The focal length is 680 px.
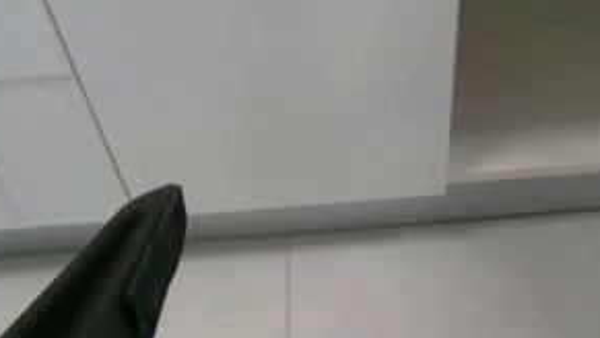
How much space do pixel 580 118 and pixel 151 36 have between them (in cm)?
56.4

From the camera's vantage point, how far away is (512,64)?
1002 mm

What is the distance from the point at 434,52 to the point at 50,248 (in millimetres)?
590

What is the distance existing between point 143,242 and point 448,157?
0.80m

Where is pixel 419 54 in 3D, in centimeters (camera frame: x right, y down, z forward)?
(12.9, -11.8, 72.2)

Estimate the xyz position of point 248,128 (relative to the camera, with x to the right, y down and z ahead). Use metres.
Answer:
(-0.052, -0.042, 0.780)

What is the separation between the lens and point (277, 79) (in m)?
0.74

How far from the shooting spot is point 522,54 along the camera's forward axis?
3.331 ft

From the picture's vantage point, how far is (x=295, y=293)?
887 millimetres

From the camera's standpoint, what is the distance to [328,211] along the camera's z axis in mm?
932

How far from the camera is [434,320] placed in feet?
2.73

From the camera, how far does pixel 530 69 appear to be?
990mm

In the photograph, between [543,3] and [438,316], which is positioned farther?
[543,3]

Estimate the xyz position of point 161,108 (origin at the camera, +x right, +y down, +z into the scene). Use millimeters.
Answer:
(-141, -61, 766)

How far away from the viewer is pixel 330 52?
71.9cm

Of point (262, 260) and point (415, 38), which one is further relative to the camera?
point (262, 260)

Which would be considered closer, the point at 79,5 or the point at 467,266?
the point at 79,5

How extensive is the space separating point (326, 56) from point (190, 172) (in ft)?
0.71

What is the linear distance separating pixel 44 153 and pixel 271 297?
1.026 feet

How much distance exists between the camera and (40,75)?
744mm

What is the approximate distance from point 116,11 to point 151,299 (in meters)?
0.62
